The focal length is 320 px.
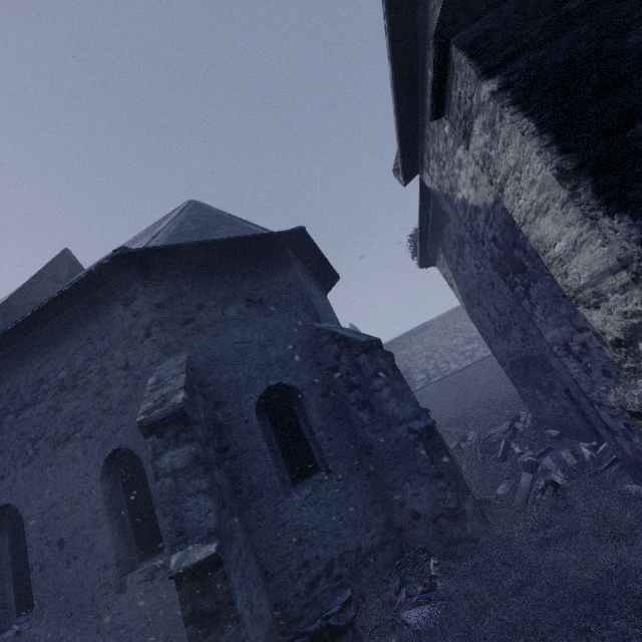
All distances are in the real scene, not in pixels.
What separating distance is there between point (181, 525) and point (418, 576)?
375cm

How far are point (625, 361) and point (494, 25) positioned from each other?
2.25m

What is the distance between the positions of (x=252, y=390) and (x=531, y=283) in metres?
5.05

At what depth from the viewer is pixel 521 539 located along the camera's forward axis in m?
4.61

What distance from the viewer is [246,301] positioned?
6992mm

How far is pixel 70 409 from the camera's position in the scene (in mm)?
6277

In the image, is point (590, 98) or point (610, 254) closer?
point (610, 254)

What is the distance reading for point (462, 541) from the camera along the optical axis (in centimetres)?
520

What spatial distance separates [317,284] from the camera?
10062mm

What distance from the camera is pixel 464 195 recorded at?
5426mm

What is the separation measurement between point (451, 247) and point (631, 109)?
825 cm

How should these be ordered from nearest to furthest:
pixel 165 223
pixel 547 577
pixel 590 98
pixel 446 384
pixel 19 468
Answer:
pixel 590 98, pixel 547 577, pixel 19 468, pixel 165 223, pixel 446 384

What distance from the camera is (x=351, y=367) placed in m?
6.46

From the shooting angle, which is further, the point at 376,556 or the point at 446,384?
the point at 446,384

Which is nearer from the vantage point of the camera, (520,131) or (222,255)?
(520,131)

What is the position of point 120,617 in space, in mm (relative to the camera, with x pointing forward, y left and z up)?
(5129, 3198, -4736)

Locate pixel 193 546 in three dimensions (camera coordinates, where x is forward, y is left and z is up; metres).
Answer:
(3.97, 1.58, -2.78)

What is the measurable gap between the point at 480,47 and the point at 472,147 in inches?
24.2

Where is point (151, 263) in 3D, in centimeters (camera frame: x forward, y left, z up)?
(661, 348, 119)

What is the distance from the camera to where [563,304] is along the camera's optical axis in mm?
4324

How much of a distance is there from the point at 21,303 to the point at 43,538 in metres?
7.83

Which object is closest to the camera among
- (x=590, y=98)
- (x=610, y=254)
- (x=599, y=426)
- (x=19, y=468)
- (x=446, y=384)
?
(x=610, y=254)

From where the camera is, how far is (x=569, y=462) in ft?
19.9
